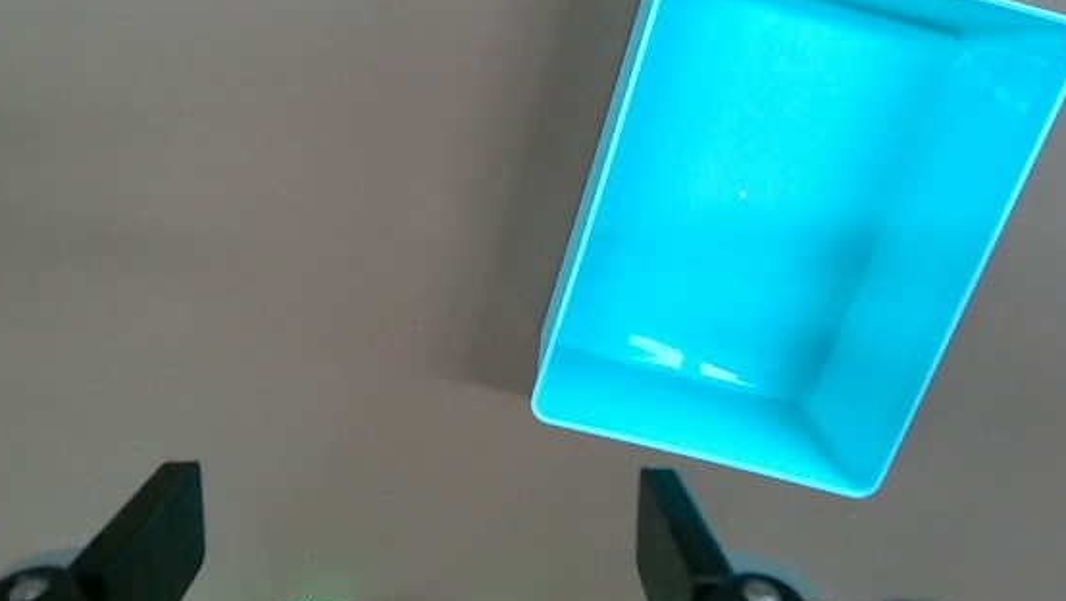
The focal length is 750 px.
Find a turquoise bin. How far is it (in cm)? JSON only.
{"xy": [616, 210], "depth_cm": 54.8}
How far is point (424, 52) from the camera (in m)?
0.523
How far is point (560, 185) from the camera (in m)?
0.545
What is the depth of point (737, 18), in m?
0.506
